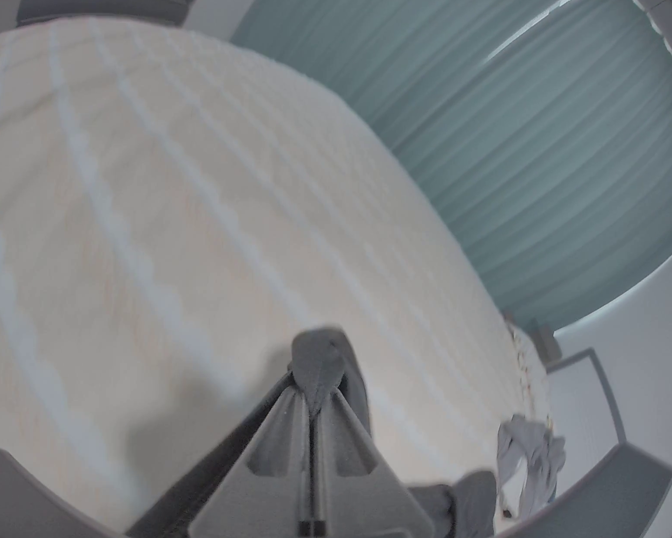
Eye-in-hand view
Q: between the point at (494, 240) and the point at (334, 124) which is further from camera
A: point at (494, 240)
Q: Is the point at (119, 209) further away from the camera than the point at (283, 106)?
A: No
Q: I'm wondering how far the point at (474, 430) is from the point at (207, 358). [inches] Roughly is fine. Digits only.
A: 16
